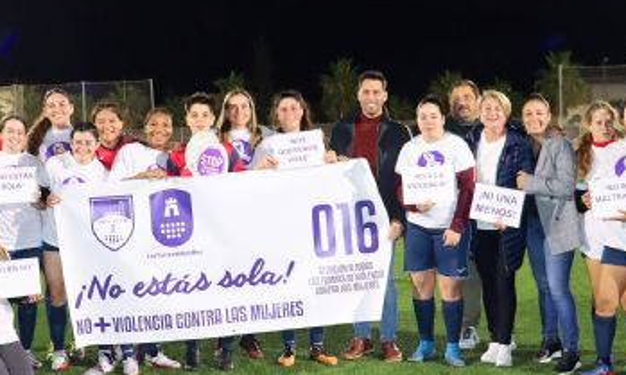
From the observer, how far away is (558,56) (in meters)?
64.0

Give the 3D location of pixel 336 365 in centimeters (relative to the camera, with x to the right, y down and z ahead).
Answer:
(16, 124, 645)

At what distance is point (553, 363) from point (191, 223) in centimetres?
267

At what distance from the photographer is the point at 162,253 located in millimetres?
6292

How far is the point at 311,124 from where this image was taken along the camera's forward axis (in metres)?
6.86

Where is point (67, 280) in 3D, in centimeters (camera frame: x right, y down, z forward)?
(-168, 64, 619)

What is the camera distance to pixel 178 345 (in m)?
7.16

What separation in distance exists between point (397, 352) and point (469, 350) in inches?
25.0

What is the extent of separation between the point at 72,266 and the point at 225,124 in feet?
4.87

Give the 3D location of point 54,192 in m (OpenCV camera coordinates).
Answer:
(-1.80, 0.04, 6.32)

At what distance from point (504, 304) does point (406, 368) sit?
80cm

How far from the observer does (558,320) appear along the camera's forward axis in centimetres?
657

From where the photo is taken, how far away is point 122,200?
6.27 meters

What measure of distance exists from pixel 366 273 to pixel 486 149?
1191 mm

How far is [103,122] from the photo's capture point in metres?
6.57

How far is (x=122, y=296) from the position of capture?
622 centimetres

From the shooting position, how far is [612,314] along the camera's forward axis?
20.0 ft

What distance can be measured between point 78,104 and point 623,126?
29.8 meters
